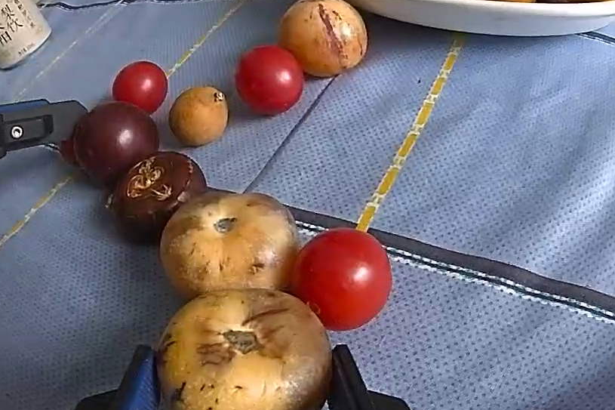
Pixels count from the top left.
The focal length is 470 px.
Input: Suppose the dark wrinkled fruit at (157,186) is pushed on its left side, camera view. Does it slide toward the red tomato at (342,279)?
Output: Yes
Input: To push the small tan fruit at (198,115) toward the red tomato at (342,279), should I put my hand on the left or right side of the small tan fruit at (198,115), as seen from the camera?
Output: Left
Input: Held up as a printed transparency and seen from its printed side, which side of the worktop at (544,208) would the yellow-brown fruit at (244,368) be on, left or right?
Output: Left
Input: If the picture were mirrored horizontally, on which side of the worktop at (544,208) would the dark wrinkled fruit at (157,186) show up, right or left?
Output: Right
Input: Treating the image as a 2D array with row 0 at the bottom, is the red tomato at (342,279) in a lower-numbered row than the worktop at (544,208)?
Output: Yes
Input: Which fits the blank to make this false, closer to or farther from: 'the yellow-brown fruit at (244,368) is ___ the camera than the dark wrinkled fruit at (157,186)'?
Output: Farther from
